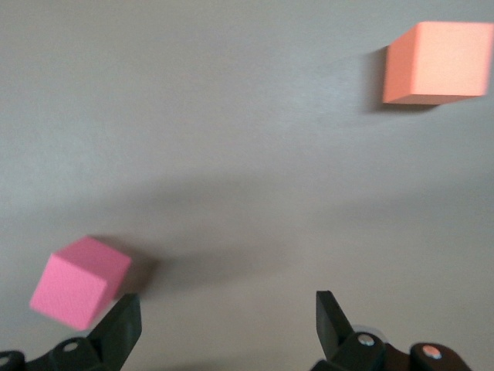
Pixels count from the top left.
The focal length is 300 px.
Which is closest to the gripper fingers — the orange block located at (436, 62) or the red block located at (78, 283)? The red block
